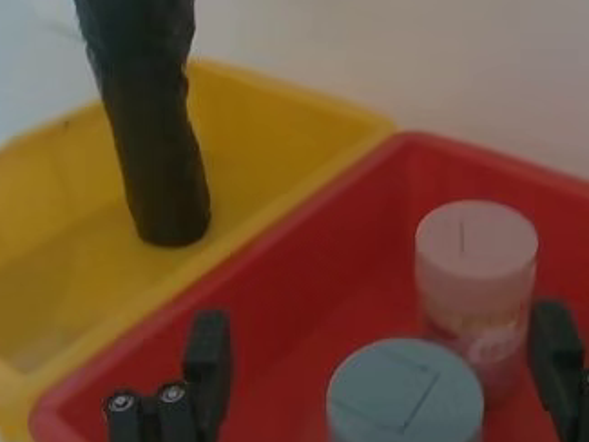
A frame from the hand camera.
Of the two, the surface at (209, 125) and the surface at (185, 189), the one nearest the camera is the surface at (185, 189).
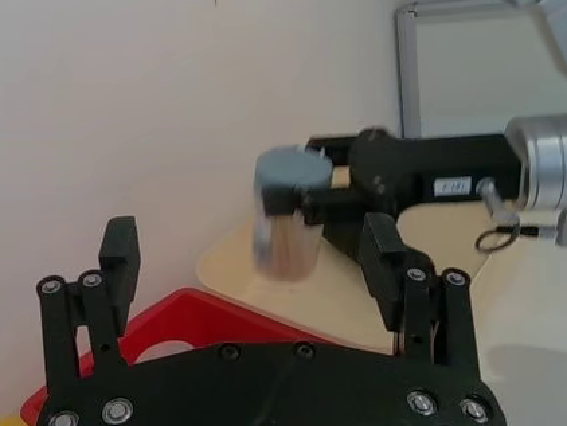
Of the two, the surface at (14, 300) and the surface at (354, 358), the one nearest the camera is the surface at (354, 358).
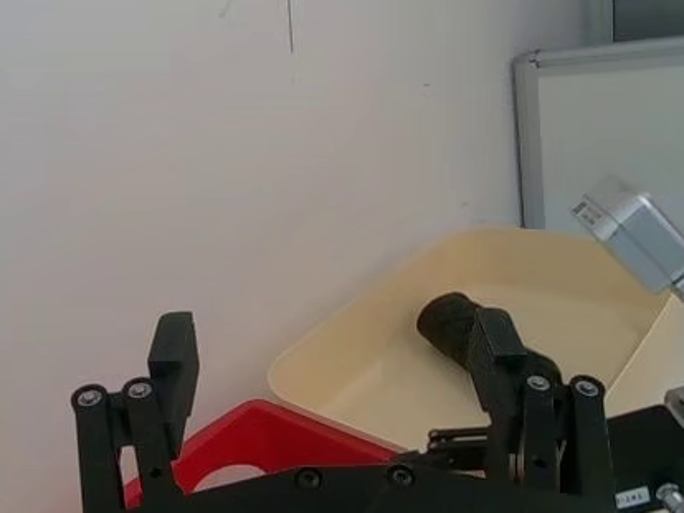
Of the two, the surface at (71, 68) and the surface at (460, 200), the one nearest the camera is the surface at (71, 68).
